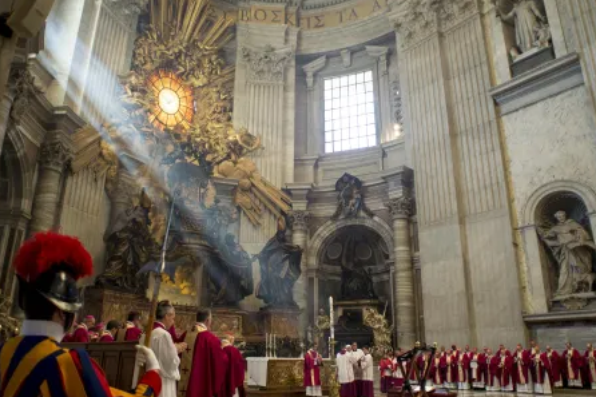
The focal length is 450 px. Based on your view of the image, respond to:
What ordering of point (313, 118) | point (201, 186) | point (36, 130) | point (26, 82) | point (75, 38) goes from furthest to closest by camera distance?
point (313, 118), point (201, 186), point (75, 38), point (36, 130), point (26, 82)

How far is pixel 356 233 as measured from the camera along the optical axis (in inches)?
638

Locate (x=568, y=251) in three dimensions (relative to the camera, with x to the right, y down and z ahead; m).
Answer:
(6.22, 1.24, 10.54)

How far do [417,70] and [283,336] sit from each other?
926 centimetres

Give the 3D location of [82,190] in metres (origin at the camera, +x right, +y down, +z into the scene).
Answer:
(-5.38, -0.20, 11.15)

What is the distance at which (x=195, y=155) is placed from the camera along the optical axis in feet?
46.0

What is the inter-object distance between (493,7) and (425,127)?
12.9 ft

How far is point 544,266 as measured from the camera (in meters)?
10.8

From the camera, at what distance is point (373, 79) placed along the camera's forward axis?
1745cm

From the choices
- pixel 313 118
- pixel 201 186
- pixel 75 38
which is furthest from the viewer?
pixel 313 118

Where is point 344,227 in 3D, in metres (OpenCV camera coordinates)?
(1.60, 1.03, 15.81)

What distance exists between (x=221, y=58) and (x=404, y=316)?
12.1 meters

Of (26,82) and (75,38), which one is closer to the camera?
(26,82)

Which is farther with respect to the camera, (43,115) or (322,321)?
(322,321)

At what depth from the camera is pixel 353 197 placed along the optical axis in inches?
607

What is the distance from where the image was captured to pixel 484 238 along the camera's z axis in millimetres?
11755

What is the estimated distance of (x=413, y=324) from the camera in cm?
1315

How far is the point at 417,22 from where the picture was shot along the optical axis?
15.1 meters

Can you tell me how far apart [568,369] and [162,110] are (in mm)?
13025

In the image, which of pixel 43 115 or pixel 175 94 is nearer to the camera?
pixel 43 115

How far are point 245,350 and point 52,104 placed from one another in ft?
25.4

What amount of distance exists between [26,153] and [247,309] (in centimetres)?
735

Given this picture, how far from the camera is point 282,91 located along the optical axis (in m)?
17.7
